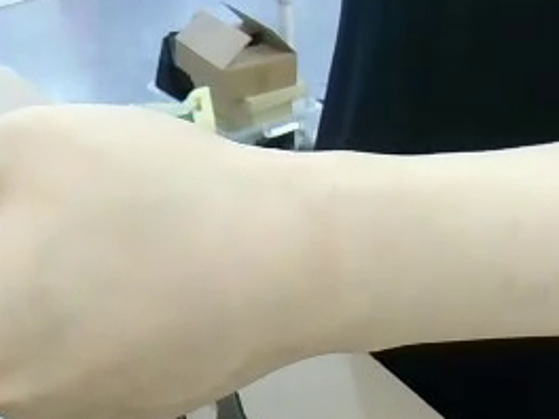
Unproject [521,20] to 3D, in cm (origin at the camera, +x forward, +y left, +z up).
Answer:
(33.7, -11.2, 8.8)

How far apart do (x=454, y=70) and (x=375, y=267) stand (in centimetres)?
22.2

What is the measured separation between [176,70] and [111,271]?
2.21 metres

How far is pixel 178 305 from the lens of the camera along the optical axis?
16.6cm

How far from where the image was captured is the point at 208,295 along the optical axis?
16.7 centimetres

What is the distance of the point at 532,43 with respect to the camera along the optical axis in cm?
33.7

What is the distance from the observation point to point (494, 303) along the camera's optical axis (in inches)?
7.44

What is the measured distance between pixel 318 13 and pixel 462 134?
10.599 ft

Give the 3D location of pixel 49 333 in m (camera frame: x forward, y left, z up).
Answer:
(0.162, 0.050, -0.027)

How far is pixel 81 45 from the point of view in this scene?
3.31m

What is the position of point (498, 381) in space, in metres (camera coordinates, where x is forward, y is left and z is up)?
(0.421, -0.127, -0.093)

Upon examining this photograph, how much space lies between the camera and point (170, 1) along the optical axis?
3804 mm

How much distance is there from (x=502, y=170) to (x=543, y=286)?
1.21 inches

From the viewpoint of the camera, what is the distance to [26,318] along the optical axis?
160mm

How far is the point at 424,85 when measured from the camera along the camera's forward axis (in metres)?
0.39

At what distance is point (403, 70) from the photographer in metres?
0.40

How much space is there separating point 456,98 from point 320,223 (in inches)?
8.93
